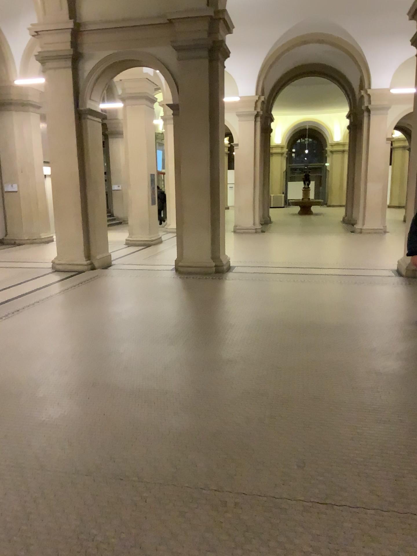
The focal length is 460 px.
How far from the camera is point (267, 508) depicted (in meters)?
2.39

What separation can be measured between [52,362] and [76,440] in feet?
4.95

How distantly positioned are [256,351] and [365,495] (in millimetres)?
2206

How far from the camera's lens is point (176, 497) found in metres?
2.49

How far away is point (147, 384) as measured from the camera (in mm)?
3916

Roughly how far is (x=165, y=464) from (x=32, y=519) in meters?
0.78

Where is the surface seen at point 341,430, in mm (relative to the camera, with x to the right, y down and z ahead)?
(907, 1075, 3141)

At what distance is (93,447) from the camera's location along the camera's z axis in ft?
9.75

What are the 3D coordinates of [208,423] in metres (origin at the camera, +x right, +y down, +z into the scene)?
(0.01, 1.07, 3.26)

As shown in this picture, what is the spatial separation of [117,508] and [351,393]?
6.83 feet

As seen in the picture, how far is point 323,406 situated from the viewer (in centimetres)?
348

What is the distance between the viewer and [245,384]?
3.89m

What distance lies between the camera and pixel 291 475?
2.66 meters

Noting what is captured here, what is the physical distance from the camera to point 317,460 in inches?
110

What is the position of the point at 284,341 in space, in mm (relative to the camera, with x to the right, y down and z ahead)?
(815, 732, 4895)

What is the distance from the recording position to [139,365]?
4340mm
